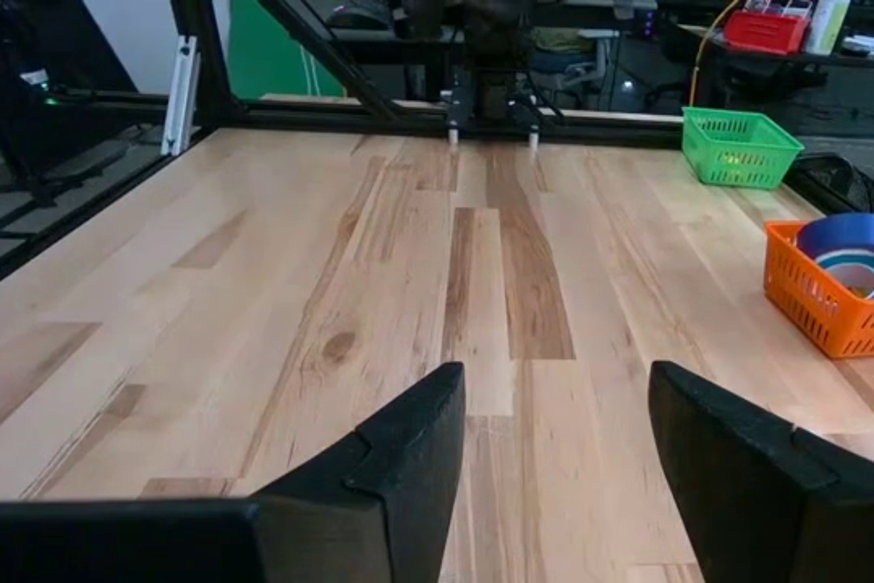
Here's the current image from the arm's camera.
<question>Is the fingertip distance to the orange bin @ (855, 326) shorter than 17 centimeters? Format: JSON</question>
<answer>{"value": false}</answer>
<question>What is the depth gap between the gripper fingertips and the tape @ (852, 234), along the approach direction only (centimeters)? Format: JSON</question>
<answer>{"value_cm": 26.1}</answer>
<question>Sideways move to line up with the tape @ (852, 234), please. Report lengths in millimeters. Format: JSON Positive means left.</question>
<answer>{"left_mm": -225}</answer>
